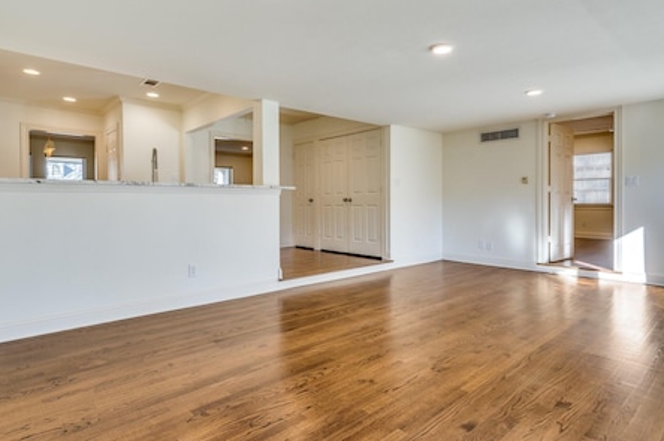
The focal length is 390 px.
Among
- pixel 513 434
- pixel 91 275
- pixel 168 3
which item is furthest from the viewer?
pixel 91 275

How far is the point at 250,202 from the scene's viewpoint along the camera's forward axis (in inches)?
170

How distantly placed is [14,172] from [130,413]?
5.22 metres

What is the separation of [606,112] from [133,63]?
5.50m

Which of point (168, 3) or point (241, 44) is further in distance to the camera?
point (241, 44)

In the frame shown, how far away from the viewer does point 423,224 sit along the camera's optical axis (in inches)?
254

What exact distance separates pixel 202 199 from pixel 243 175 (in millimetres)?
7750

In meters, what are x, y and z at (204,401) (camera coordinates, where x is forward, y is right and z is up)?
(2.03, -0.66, -0.93)

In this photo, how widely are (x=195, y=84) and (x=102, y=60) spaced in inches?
33.5

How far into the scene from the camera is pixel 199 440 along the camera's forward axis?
1.70 meters

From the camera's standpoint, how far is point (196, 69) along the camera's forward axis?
131 inches

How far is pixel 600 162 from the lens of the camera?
8.86 metres

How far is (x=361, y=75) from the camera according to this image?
3.52 m

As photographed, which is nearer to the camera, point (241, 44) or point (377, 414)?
point (377, 414)

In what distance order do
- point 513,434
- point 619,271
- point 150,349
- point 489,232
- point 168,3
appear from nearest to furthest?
point 513,434 → point 168,3 → point 150,349 → point 619,271 → point 489,232

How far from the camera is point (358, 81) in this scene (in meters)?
3.71

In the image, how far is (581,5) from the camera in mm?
2212

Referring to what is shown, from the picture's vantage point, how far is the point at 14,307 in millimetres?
2900

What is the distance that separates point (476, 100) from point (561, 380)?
10.5ft

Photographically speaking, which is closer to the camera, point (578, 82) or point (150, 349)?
point (150, 349)

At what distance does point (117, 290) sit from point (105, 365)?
3.52ft

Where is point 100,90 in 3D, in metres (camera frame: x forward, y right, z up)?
(4.94, -2.99, 1.69)

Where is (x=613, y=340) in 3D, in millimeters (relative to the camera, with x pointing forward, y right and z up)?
(2879, 2056, -869)
